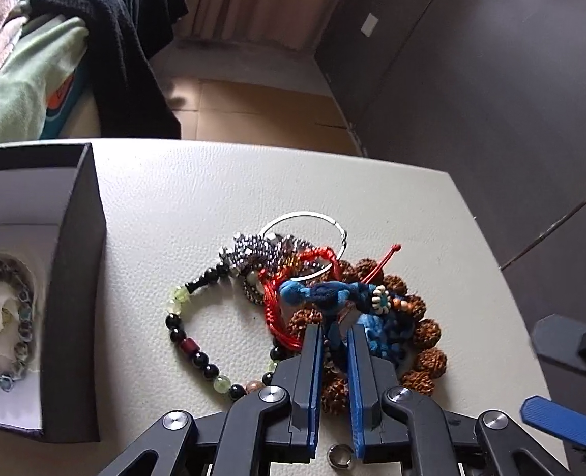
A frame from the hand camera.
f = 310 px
Is the black blanket at (116, 26) further away from the camera than the white desk at (177, 194)?
(1) No (2) Yes
(2)
please estimate depth for the open black box at (75, 285)
(1) 0.099 metres (2) 0.198 metres
(1)
What's the depth to the spot at pixel (472, 164)?
(1) 0.132 metres (2) 0.282 metres (3) 0.603 metres (4) 0.061 metres
(3)
